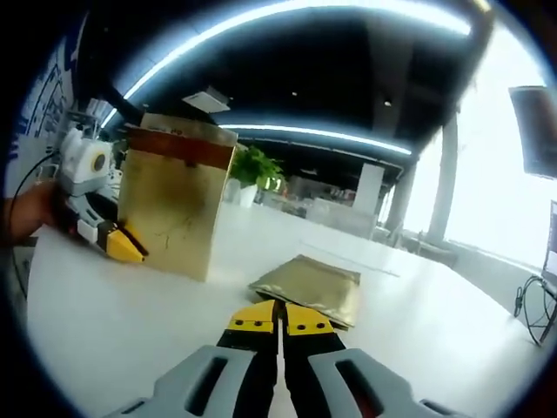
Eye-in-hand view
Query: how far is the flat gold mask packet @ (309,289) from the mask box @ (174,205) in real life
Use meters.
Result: 0.173
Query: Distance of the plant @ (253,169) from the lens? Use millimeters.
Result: 865
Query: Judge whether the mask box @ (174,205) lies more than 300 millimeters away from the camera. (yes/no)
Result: no
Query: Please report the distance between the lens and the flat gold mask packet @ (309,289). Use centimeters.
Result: 20.0
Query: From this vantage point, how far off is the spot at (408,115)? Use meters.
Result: 2.395
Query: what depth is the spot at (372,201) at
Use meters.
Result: 5.095
